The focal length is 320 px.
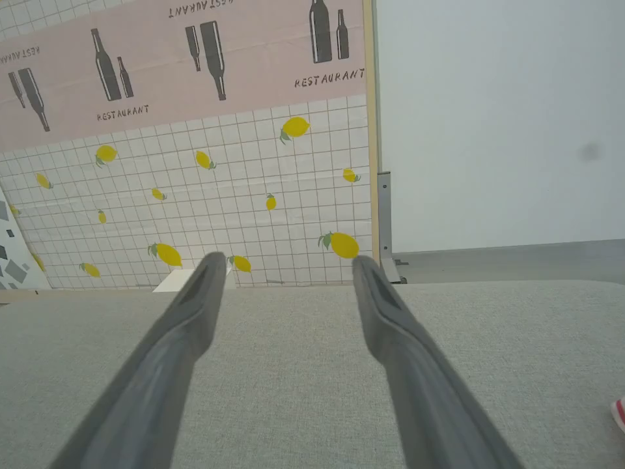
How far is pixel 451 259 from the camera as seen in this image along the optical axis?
117.3 centimetres

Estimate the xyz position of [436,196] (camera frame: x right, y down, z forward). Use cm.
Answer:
(40.2, -12.4, 109.1)

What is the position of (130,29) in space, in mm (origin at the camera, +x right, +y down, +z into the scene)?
(-477, -542, 786)

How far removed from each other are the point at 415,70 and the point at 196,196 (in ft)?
2.440

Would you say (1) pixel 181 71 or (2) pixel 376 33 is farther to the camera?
(2) pixel 376 33

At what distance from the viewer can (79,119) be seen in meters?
0.893

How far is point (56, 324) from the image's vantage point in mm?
451

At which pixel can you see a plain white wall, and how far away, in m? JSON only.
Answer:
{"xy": [513, 129], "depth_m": 0.996}

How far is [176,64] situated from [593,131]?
119.3 centimetres

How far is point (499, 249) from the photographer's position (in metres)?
1.149

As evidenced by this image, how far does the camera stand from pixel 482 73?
0.945 m

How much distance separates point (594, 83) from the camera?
36.75 inches

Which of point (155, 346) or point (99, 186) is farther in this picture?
point (99, 186)

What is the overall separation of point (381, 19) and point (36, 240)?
138.9cm

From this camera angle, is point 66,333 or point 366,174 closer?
point 66,333

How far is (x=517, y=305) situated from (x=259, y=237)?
2.380 ft

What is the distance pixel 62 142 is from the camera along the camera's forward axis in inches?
36.42

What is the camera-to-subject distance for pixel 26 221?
1.059m

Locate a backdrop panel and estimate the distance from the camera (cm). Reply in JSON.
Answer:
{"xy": [225, 182], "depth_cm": 94.1}
